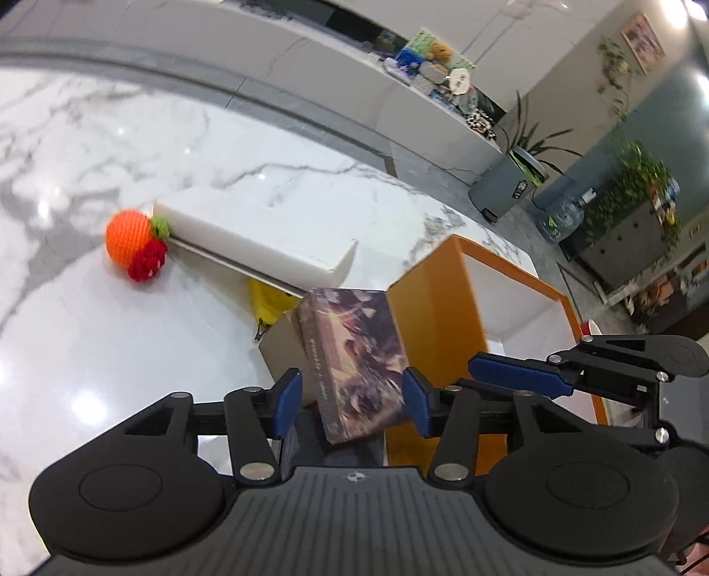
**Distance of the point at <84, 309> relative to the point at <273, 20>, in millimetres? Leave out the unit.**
1398

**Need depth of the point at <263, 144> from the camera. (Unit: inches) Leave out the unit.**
14

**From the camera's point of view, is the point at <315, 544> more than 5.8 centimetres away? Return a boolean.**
false

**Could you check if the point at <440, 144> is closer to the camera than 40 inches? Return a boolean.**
false

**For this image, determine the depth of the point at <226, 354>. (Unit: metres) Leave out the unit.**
0.21

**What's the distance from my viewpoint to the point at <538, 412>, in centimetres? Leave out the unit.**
8

